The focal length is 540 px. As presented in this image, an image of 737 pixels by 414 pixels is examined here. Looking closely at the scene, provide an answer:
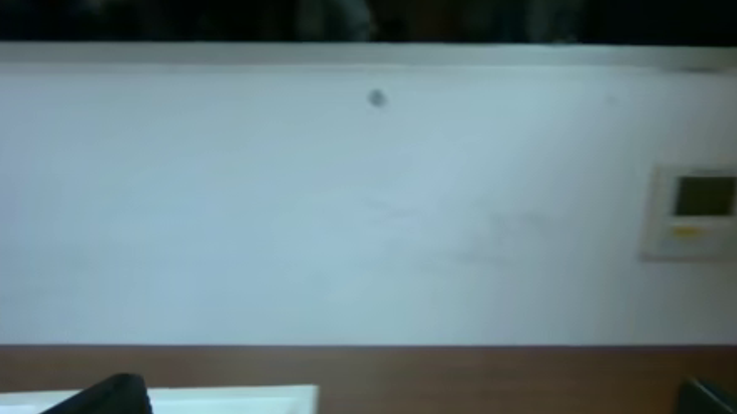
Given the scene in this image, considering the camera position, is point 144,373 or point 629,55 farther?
point 144,373

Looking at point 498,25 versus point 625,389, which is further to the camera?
point 625,389

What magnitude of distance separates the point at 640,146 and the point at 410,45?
11.86 inches

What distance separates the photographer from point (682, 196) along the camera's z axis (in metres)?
0.645

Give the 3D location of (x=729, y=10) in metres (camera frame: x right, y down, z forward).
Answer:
(0.403, -0.219, 0.572)

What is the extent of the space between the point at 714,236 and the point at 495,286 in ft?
0.937

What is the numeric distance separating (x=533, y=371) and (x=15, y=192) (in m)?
0.673

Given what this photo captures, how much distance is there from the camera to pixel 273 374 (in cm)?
67.7

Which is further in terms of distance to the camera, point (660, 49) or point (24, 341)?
point (24, 341)

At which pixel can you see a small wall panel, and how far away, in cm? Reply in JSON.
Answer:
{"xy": [697, 207], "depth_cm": 64.8}

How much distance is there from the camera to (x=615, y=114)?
61.8 centimetres

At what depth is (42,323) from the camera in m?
0.733

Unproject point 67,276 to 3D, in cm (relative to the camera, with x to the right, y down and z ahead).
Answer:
(-38.0, 8.8, 71.1)

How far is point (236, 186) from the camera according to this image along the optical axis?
26.21 inches

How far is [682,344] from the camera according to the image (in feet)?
2.328

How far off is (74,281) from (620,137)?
703 mm

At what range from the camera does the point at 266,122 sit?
2.099ft

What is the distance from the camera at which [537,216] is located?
66.0cm
